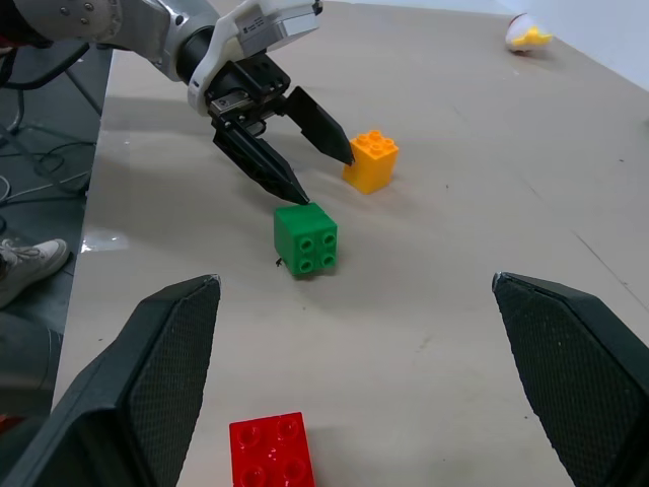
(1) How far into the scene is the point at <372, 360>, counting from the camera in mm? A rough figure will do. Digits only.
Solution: 216
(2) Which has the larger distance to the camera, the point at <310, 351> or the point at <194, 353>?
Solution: point at <310, 351>
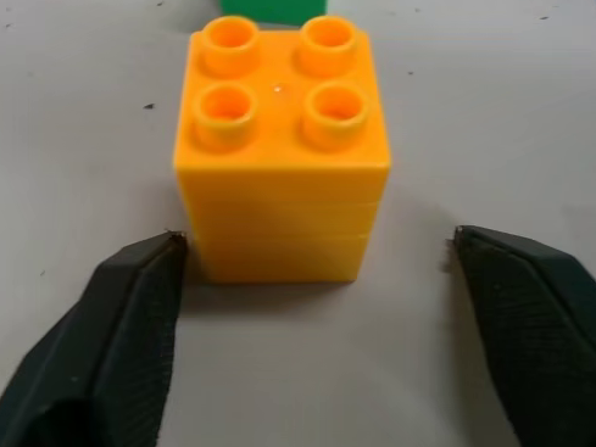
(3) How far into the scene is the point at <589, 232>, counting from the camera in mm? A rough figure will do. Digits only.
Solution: 103
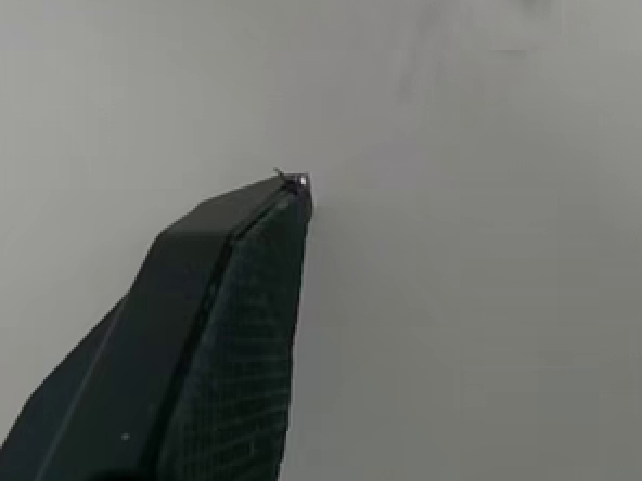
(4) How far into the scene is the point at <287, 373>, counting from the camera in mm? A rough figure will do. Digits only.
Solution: 91
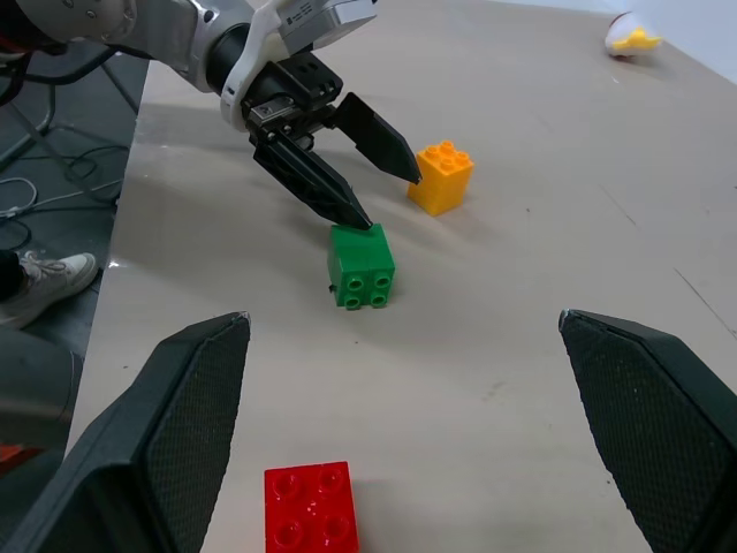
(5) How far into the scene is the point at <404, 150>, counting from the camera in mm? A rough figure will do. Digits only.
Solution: 297
